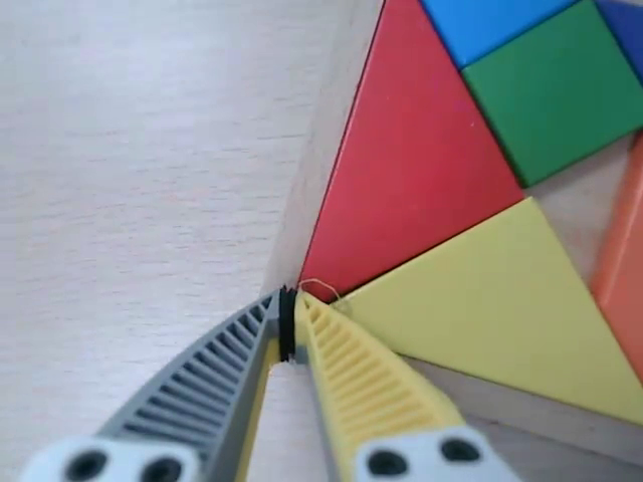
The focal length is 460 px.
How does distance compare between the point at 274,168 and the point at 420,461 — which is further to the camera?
the point at 274,168

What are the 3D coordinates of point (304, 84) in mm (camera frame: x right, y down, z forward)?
(-2, -49, 150)

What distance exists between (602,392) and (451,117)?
90 mm

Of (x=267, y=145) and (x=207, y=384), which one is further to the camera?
(x=267, y=145)

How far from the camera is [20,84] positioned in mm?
157

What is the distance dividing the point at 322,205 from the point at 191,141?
0.05 metres

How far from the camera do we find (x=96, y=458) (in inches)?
2.84

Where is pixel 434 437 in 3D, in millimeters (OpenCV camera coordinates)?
(21, 34, 76)

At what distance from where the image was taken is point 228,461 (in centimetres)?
7.9

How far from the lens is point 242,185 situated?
0.15 meters

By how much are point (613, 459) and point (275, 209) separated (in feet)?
0.42

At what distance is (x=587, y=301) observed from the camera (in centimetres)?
13.1

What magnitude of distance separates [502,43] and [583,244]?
6.6cm

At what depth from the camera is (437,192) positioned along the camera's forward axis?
13.5 centimetres

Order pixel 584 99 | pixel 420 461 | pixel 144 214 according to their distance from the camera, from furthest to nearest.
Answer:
1. pixel 144 214
2. pixel 584 99
3. pixel 420 461

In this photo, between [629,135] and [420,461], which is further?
[629,135]

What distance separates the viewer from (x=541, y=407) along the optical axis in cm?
13.1

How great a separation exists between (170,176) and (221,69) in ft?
0.13

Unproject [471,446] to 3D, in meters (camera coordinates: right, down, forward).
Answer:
(0.027, 0.035, 0.076)

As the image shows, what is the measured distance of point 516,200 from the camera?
5.31 inches

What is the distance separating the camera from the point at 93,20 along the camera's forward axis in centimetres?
15.5

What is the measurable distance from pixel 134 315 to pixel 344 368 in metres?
0.09

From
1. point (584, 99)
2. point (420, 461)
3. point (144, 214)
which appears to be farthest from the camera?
point (144, 214)
